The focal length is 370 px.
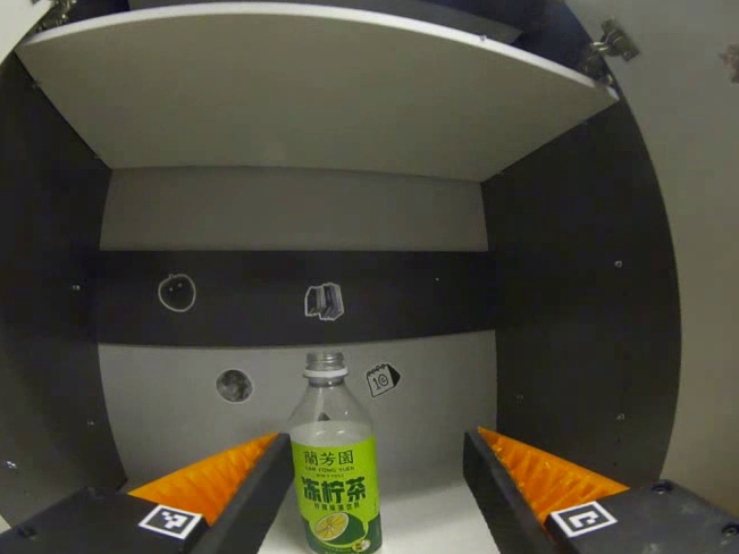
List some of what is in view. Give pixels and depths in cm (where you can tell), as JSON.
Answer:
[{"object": "pale back panel", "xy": [435, 408], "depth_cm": 41.9}, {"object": "bottle", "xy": [336, 464], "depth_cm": 21.3}, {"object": "dark band", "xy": [287, 294]}]

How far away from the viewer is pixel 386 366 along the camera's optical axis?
0.406m

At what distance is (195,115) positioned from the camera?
0.269m

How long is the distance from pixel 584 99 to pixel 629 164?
0.078m

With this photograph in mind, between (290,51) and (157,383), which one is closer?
(290,51)

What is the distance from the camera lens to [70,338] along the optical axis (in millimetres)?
259

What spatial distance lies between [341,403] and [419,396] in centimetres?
21.2

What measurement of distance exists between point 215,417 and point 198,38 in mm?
401

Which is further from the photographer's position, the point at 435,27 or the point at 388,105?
the point at 388,105

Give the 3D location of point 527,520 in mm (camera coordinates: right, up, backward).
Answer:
(44, -80, -74)

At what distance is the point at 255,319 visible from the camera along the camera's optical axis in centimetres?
37.3

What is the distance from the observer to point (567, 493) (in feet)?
0.276

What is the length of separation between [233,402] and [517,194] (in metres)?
0.426

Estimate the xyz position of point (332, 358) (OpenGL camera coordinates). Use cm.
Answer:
(-2.5, -6.1, -23.3)

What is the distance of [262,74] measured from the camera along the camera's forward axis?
0.225m

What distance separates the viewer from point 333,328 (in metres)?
0.393

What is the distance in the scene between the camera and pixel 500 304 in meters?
0.445

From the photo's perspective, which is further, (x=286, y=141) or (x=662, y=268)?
(x=286, y=141)
